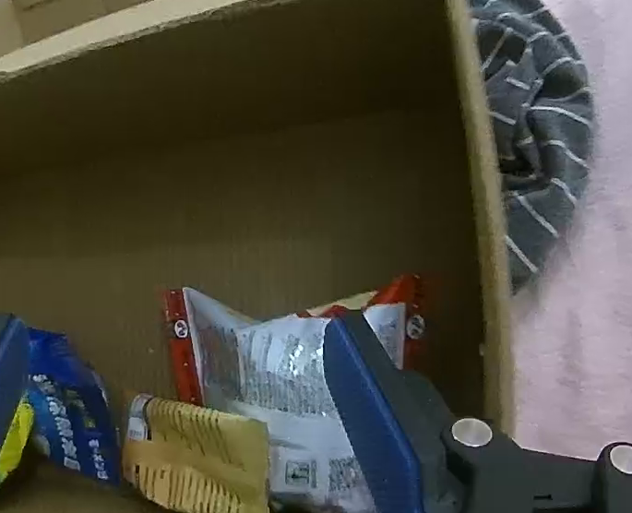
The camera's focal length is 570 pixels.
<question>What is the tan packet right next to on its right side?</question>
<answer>The tan packet is next to a white bag with red ends.</answer>
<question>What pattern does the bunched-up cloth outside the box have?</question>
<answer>Thin white stripes on grey</answer>
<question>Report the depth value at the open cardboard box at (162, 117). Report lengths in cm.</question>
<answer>The camera is 22.5 centimeters from the open cardboard box at (162, 117).</answer>
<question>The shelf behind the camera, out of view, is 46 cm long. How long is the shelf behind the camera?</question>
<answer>The shelf behind the camera is 46 cm long.</answer>
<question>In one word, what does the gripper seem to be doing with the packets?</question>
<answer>Grasping</answer>
